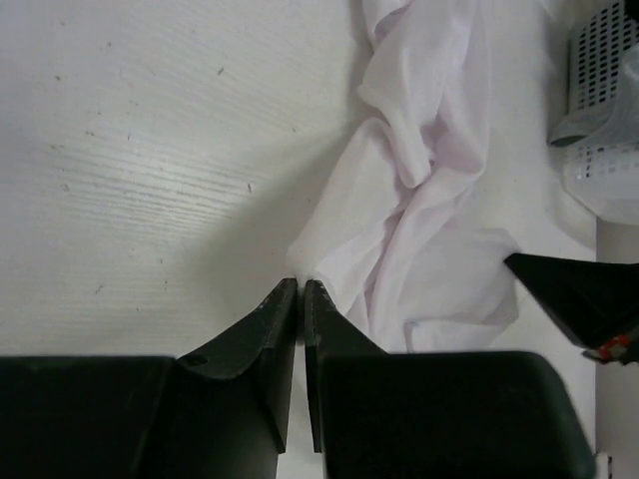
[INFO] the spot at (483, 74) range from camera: 12.9in
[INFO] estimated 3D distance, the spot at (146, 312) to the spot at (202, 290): 1.1in
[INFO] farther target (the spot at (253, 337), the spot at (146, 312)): the spot at (146, 312)
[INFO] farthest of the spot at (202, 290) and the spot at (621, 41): the spot at (621, 41)
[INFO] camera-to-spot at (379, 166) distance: 10.1in
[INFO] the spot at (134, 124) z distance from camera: 7.1in
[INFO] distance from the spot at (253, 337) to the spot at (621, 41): 26.0in
